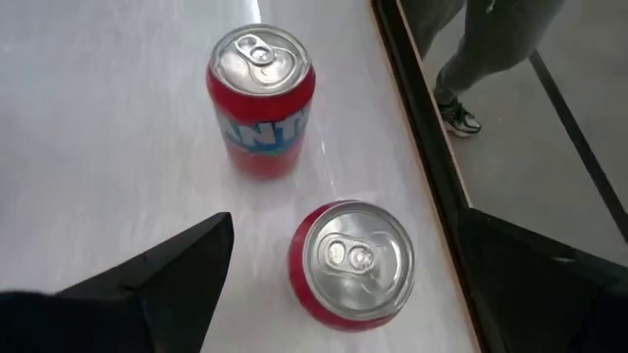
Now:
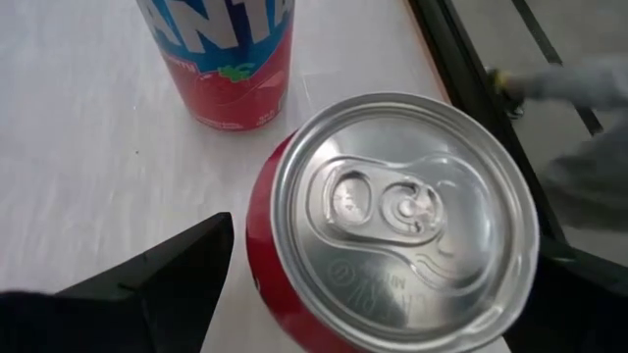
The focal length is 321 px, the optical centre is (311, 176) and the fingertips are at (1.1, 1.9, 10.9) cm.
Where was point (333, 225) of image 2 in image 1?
[328, 267]
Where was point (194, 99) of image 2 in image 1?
[240, 161]
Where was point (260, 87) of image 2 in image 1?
[284, 158]
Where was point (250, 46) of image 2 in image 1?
[282, 142]
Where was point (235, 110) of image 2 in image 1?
[268, 169]
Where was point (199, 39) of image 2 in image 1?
[253, 141]
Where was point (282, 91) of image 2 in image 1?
[297, 155]
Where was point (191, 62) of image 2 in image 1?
[244, 148]
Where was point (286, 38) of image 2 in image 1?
[302, 132]
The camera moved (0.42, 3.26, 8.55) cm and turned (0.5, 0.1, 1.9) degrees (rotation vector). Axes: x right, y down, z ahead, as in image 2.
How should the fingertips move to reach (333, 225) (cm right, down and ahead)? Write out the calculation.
In image 1: (328, 267)
Lens distortion: small
Without the rotation = (328, 267) rotated by (-0.5, -0.1, -1.9) degrees = (331, 269)
Shift in y = 269 - 225 = 44 px
Pixels from centre = 269 - 176 = 93 px
Depth = (focal length × move down - pixels from centre × move ahead) / shift = (321 × 3.26 - 93 × 8.55) / 44 = (1046.46 - 795.15) / 44 = 251.31 / 44 = 5.7 cm
Right of the camera = (x - centre x) × depth / focal length = (333 - 311) × 5.7 / 321 = 0.4 cm
Down from the camera = (y - centre y) × depth / focal length = (225 - 176) × 5.7 / 321 = 0.9 cm
Offset = (right, down, depth) - fingertips = (0.4, 0.9, 5.7) - (1.1, 1.9, 10.9) = (-0.7, -1.0, -5.2) cm
If I closed now, would that point be between the fingertips? no
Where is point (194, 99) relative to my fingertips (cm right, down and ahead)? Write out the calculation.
In image 1: (240, 161)
Lens distortion: small
Without the rotation = (240, 161) rotated by (-0.5, -0.1, -1.9) degrees = (239, 166)
Shift in y = 166 - 99 = 67 px
Pixels from centre = 166 - 176 = -10 px
Depth = (focal length × move down - pixels from centre × move ahead) / shift = (321 × 3.26 - (-10) × 8.55) / 67 = (1046.46 - (-85.5)) / 67 = 1131.96 / 67 = 16.9 cm
Right of the camera = (x - centre x) × depth / focal length = (194 - 311) × 16.9 / 321 = -6.2 cm
Down from the camera = (y - centre y) × depth / focal length = (99 - 176) × 16.9 / 321 = -4.1 cm
Offset = (right, down, depth) - fingertips = (-6.2, -4.1, 16.9) - (1.1, 1.9, 10.9) = (-7.3, -6.0, 6.0) cm
If I closed now, would that point be between the fingertips? no
